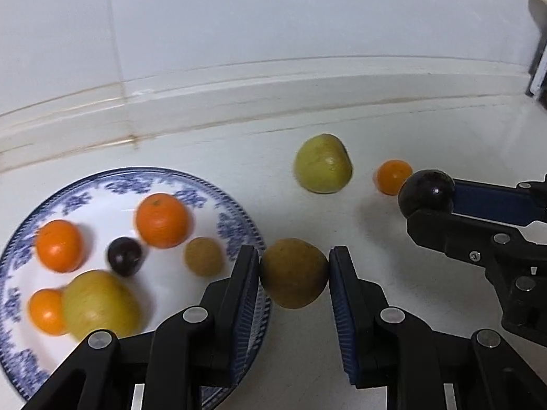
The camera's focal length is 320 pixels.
If a push sent the larger yellow-green fruit at pixel (101, 305) sliding away from the small brownish fruit at pixel (204, 255), which direction would it head from the camera's viewpoint, right or left?
Answer: Left.
If every pixel's x is replaced by image width minus x, does the green apple-like fruit at pixel (323, 163) then sit to the right or left of the larger yellow-green fruit at pixel (101, 305)?
Answer: Left.
If you listed the objects in the order a Hebrew reader scans a line, which comes first, the plum or the brownish-yellow round fruit at pixel (294, 272)?
Answer: The plum.
A list sorted from nearest to farthest from the camera puts the larger yellow-green fruit at pixel (101, 305) before the green apple-like fruit at pixel (323, 163). Is that order wrong or correct?
Answer: Correct.
An instruction says 'move ___ from the plum to reach the brownish-yellow round fruit at pixel (294, 272)' in the camera's view. Which word would make it wrong, left or right?
Answer: Right.
